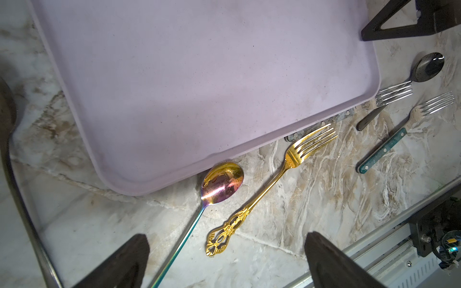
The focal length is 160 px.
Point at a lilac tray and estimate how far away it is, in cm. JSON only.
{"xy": [189, 80], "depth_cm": 17.1}
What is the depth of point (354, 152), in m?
0.25
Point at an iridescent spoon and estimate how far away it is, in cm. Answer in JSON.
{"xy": [223, 180], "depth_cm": 16.7}
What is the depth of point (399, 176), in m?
0.28
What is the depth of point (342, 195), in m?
0.24
